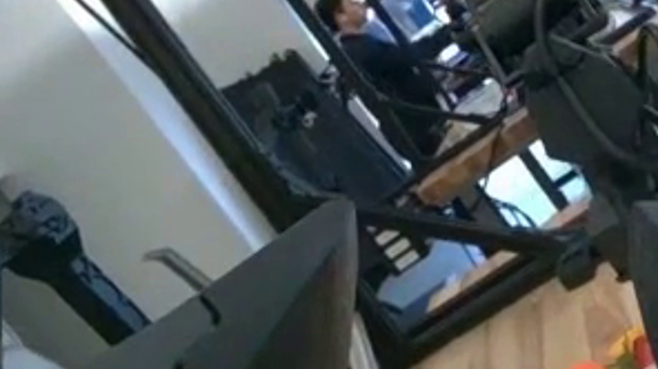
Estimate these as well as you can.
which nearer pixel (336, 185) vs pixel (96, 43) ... Pixel (336, 185).
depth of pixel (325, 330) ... 0.3 feet.
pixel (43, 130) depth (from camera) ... 12.8 feet.
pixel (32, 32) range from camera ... 12.4 feet.
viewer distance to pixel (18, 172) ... 13.1 feet.
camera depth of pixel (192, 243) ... 12.4 feet.
